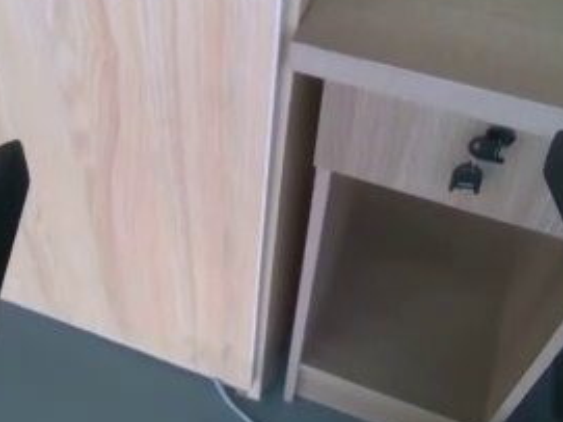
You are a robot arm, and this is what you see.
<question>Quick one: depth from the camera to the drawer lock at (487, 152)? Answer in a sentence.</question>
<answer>It's 0.549 meters away.</answer>
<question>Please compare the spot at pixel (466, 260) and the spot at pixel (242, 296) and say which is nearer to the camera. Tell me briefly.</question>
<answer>The spot at pixel (242, 296), I think.</answer>
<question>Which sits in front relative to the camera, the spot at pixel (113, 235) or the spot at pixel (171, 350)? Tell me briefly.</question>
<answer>The spot at pixel (113, 235), it seems.</answer>
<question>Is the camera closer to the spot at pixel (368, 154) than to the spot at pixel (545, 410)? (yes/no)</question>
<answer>yes</answer>
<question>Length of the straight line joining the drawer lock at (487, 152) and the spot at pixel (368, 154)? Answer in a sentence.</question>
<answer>It's about 0.103 meters.</answer>
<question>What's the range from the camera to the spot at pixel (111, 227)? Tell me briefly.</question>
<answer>About 0.798 meters.</answer>
